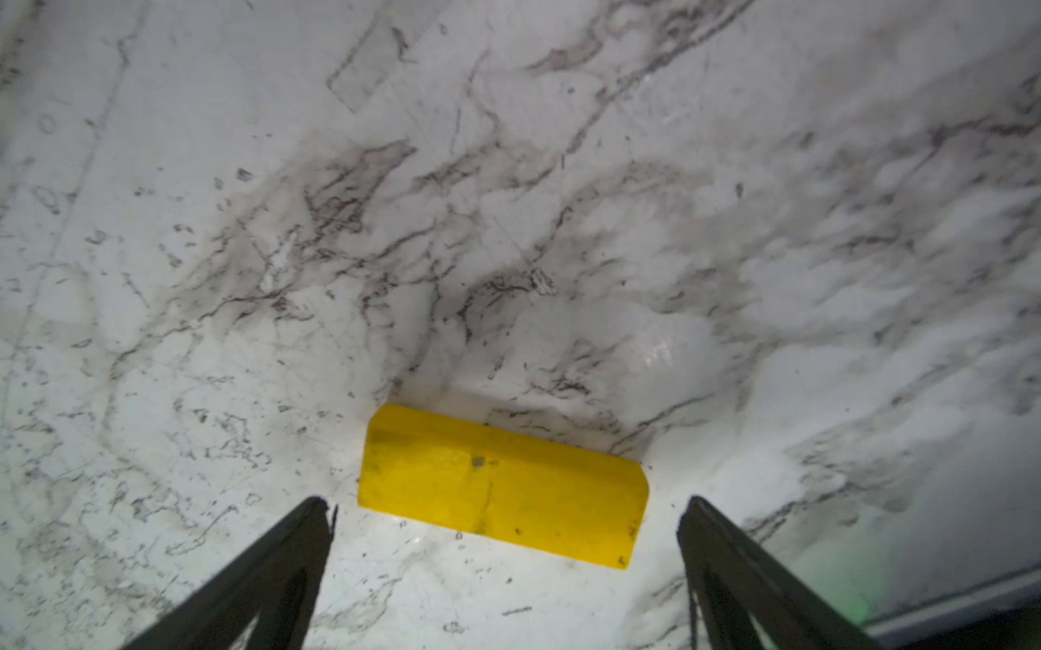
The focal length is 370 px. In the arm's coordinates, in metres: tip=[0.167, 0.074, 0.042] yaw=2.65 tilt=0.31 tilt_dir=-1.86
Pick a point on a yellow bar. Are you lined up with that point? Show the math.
Yellow bar: pixel (515, 488)
Going straight down, the gripper lands at: (515, 480)
Offset right in the picture ~ -0.001 m
Offset up in the picture ~ -0.003 m
Picture right, in the arm's axes = (cos(yaw), sin(yaw)) = (cos(2.65), sin(2.65)) = (-0.882, 0.472)
Picture up, in the arm's axes = (-sin(yaw), cos(yaw)) = (-0.472, -0.882)
Move = offset right * picture right + offset up * picture up = -0.001 * (-0.882, 0.472) + (-0.003) * (-0.472, -0.882) = (0.002, 0.002) m
Goal = tip + move = (0.167, 0.074) + (0.002, 0.002) = (0.169, 0.076) m
Length of the move = sqrt(0.002**2 + 0.002**2) = 0.003 m
Lined up (within 0.02 m)? 0.003 < 0.02, so yes
